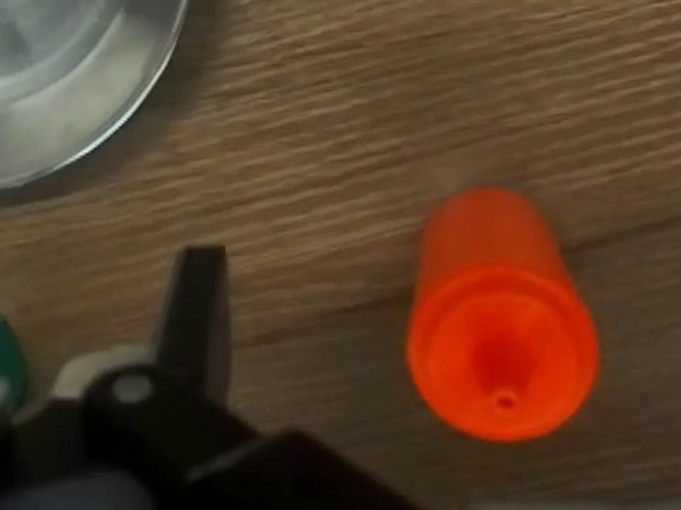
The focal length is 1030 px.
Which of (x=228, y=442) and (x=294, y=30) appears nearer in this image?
(x=228, y=442)

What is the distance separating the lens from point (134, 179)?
0.924ft

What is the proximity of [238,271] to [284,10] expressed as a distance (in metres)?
0.073

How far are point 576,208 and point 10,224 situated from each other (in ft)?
0.514

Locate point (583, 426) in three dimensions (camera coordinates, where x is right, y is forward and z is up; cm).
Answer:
(6.8, 29.1, -4.8)

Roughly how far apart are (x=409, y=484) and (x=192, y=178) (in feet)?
0.351

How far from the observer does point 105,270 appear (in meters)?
0.289

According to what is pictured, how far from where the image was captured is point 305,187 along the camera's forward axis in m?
0.279

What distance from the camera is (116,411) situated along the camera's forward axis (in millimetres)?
112

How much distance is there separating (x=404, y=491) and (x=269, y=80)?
0.405 ft

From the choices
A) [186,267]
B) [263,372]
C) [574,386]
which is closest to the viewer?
[186,267]

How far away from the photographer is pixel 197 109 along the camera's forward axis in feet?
0.903

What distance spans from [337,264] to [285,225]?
1.8cm

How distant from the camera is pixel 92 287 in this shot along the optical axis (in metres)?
0.291

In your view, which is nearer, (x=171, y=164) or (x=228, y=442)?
(x=228, y=442)

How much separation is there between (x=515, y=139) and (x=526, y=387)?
9.2 centimetres

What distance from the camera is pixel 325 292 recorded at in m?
0.286

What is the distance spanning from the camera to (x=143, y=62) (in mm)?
256

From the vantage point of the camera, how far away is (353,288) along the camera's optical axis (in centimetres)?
28.5

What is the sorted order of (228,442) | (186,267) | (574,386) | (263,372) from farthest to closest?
(263,372) → (574,386) → (186,267) → (228,442)

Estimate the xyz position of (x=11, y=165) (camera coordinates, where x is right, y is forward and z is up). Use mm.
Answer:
(-86, 266, 24)

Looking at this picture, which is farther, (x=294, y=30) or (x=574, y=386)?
(x=294, y=30)

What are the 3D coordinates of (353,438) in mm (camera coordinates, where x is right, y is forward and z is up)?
(3, 297, -52)
